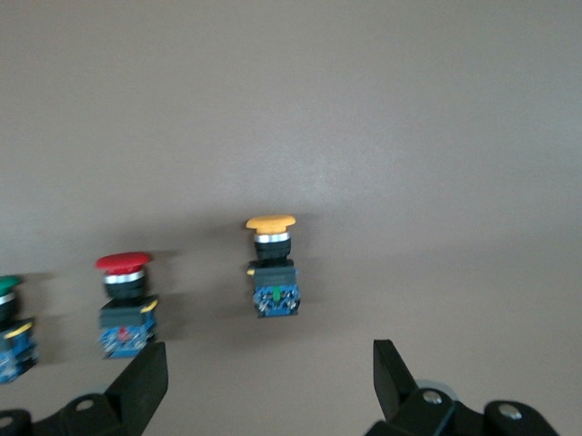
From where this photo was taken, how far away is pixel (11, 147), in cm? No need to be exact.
29 cm
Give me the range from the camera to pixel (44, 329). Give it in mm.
299 mm
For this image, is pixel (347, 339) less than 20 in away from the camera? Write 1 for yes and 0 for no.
1
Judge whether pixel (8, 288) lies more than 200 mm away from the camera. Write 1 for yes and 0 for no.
1
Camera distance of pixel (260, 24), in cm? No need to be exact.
30 cm
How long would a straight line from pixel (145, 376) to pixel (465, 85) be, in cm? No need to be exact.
33 cm
